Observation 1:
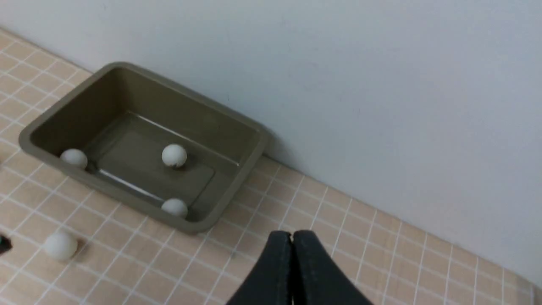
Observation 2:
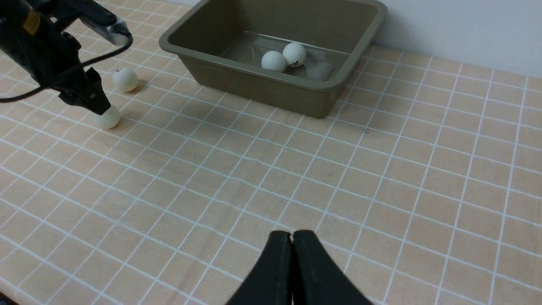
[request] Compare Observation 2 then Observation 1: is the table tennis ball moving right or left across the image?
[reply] Left.
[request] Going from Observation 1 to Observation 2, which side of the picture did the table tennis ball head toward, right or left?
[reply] Right.
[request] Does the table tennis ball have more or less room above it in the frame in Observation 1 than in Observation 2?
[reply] More.
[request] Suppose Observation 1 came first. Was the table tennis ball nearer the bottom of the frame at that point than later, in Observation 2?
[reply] Yes.
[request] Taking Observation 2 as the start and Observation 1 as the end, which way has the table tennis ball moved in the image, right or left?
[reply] Left.
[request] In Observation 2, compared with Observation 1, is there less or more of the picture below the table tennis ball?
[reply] More.
